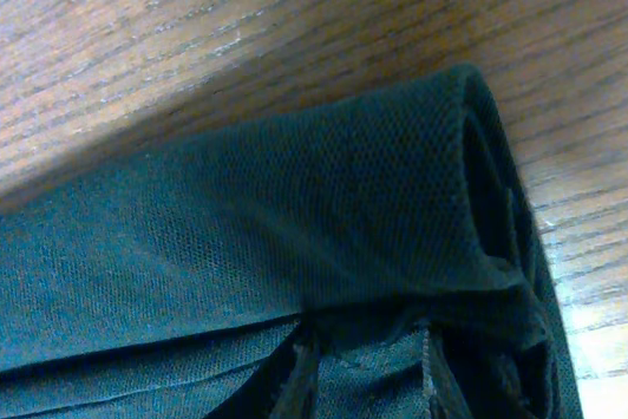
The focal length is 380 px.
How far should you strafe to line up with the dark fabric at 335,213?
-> left by 0.7 centimeters
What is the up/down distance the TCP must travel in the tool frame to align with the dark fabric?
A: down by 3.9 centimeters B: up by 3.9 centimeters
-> B: up by 3.9 centimeters
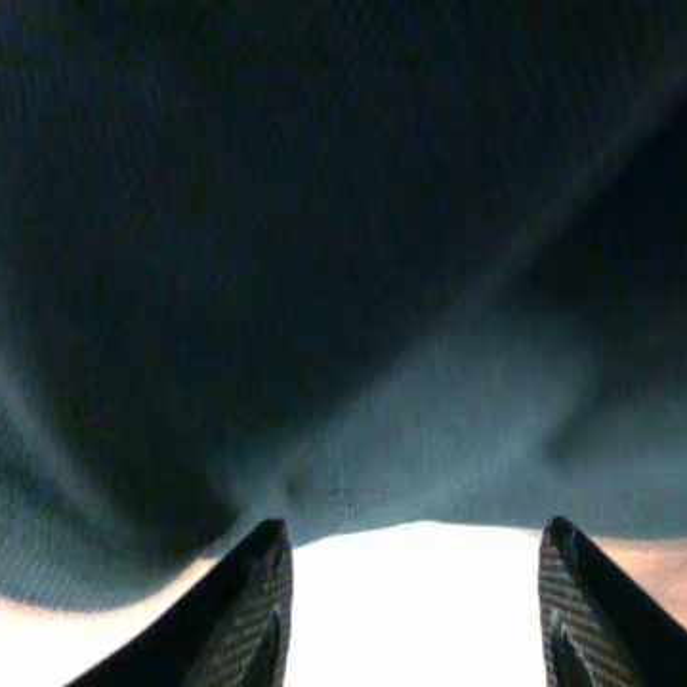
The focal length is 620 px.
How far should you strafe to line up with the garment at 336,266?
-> left by 1.3 centimeters
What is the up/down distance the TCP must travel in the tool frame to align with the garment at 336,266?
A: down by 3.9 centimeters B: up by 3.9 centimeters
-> B: up by 3.9 centimeters
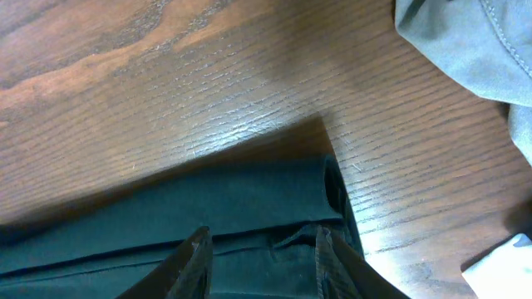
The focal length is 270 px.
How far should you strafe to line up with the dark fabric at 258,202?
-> left by 0.3 centimeters
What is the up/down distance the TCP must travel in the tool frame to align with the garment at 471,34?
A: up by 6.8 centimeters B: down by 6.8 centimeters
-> A: up by 6.8 centimeters
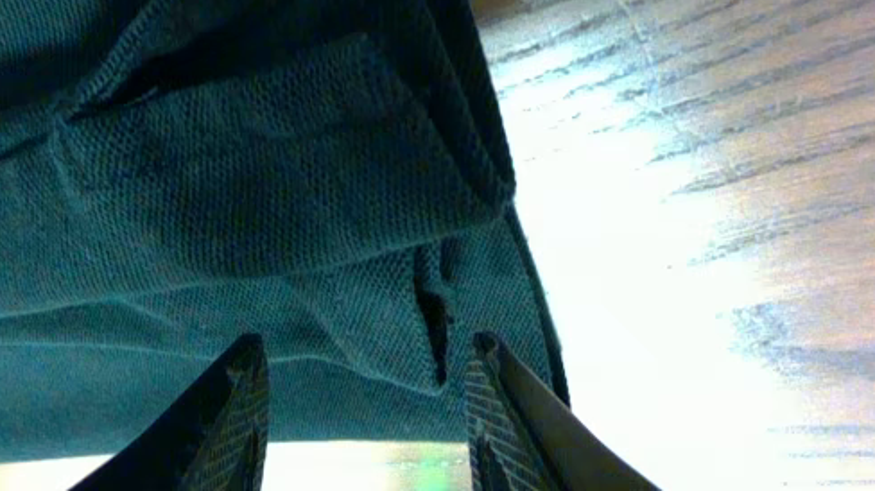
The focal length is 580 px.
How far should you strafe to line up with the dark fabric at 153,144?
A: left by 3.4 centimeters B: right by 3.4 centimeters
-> A: left by 3.4 centimeters
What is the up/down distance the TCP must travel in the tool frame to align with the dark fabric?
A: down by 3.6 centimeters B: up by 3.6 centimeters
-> B: up by 3.6 centimeters
